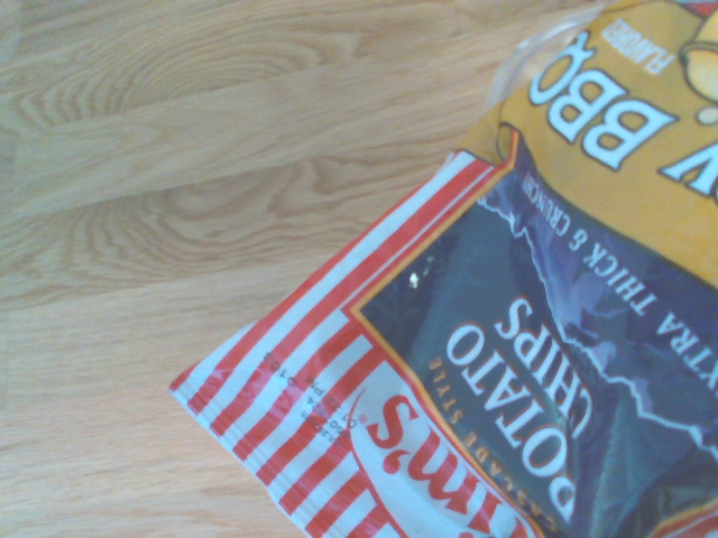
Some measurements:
Find the distance between the surface at column 398, row 81 and the camera. (in m) Round it.

0.34

Let me know the depth of the surface at column 84, row 130. (in m) Round it.

0.37

Can you tell how far the surface at column 168, row 90 is from the camera in m? Round it.

0.37

Estimate the distance from the camera to the surface at column 375, row 17. (in m) Round it.

0.35

Judging from the image, how far is the surface at column 191, row 268 from the surface at column 398, row 81 in m? Round it.

0.14

